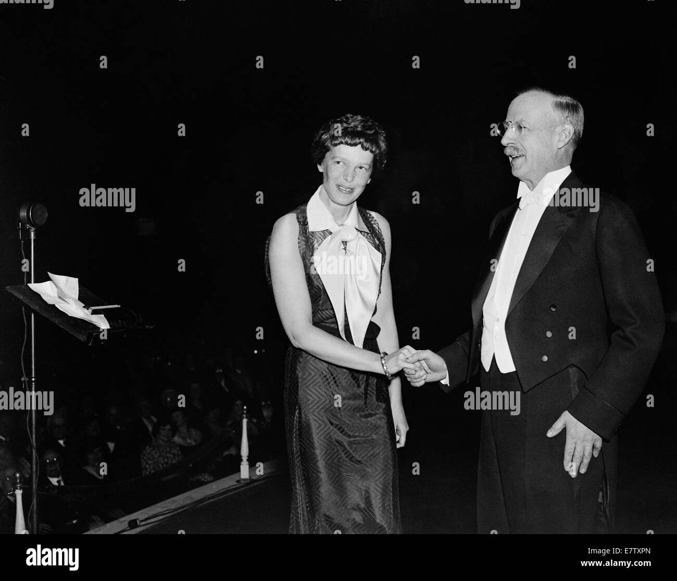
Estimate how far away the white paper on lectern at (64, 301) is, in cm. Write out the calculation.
Edge pixels: (30, 283), (109, 328)
Real span across the view ≈ 38.4 cm
Apparent span = √((109 - 30)² + (328 - 283)²) = 91 px
Focal length ≈ 710 px
Distance from the camera = focal length · real span / apparent span = 710 · 38.4 / 91 = 299.6 cm
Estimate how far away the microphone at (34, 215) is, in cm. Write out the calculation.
Edge pixels: (18, 215), (47, 215)
Real span across the view ≈ 13.1 cm
Apparent span = 47 - 18 = 29 px
Distance from the camera = focal length · real span / apparent span = 710 · 13.1 / 29 = 320.7 cm
